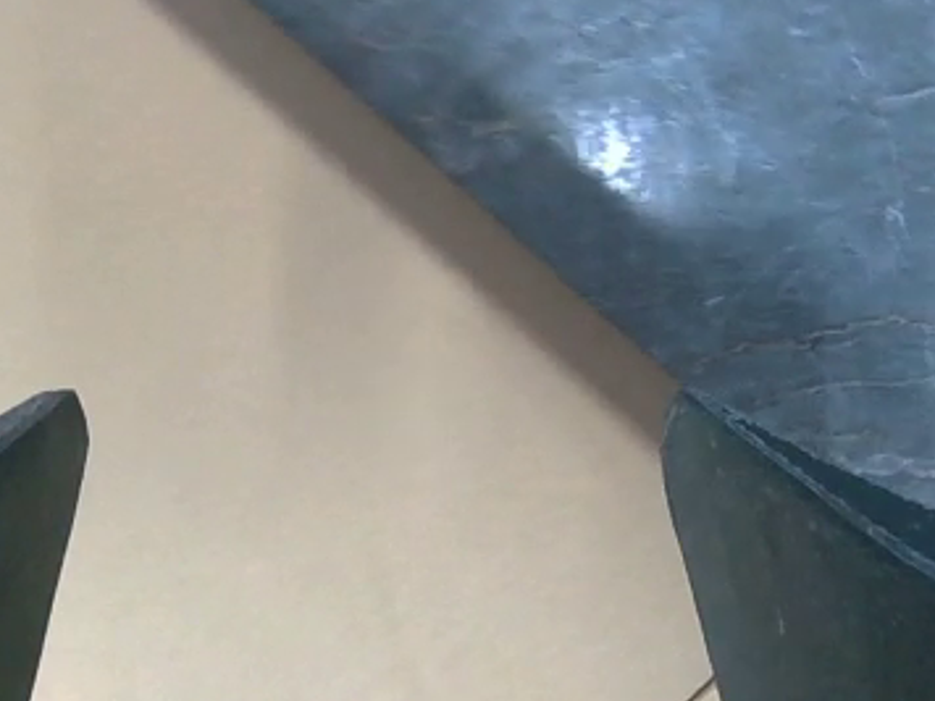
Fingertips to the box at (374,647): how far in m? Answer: I'd put it at 0.087 m.
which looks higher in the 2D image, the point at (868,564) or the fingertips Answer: In the 2D image, the fingertips appear higher than the point at (868,564).
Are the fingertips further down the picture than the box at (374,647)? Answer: No.
